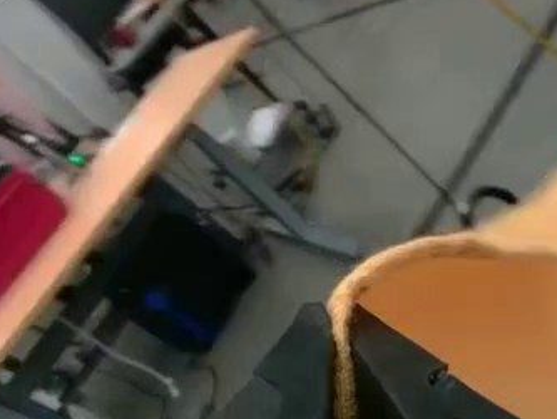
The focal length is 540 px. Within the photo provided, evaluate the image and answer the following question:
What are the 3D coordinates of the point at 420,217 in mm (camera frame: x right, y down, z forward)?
(517, 29, 1969)

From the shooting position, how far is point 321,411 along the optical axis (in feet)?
0.209

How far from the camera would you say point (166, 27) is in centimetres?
260.7

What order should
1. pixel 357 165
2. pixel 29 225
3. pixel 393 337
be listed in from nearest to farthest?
pixel 393 337 < pixel 29 225 < pixel 357 165

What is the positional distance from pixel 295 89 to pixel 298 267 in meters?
1.405

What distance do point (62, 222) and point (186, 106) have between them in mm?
613

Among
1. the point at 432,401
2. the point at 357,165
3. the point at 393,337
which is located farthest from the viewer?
the point at 357,165

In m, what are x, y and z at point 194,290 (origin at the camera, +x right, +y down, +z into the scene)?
(-0.360, 0.351, 2.326)

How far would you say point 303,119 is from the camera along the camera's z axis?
2946mm

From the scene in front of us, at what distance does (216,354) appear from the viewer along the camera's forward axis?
227.7 centimetres

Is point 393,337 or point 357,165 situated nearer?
point 393,337

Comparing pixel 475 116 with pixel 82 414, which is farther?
pixel 82 414

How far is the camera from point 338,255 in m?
2.096

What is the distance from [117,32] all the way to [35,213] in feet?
3.606

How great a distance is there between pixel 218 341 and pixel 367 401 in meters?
2.333

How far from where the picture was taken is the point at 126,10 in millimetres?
2561

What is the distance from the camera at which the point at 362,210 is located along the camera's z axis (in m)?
2.239

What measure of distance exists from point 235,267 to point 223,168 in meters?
0.495

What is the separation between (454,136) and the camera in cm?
211.7

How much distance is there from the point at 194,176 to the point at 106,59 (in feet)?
2.329

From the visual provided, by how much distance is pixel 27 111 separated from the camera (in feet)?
8.965

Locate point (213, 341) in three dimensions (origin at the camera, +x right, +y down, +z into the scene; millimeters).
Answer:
(-286, 576, 2349)
